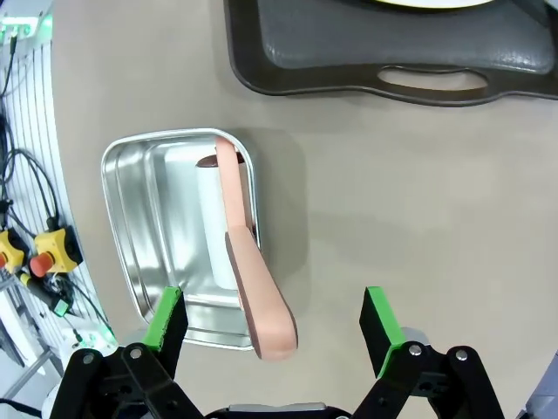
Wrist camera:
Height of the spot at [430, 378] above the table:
17.8 cm
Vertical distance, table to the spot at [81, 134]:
0.0 cm
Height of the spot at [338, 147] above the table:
0.0 cm
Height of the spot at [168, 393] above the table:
20.4 cm
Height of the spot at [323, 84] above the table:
2.6 cm
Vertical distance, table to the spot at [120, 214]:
4.8 cm
